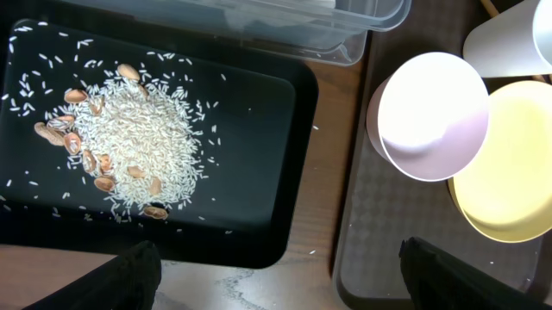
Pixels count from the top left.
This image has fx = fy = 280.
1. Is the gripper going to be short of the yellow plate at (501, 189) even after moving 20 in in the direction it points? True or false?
false
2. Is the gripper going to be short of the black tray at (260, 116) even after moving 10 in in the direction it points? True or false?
false
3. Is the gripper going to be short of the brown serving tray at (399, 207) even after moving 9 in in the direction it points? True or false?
false
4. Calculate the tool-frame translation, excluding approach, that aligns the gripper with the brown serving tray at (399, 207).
The alignment correction needed for the brown serving tray at (399, 207) in the tool frame is 14 cm right and 12 cm down.
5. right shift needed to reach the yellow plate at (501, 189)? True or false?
true
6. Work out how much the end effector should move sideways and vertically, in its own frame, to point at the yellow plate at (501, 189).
The alignment correction needed for the yellow plate at (501, 189) in the end effector's frame is 27 cm right and 11 cm down.
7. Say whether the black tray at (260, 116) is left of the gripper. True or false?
true
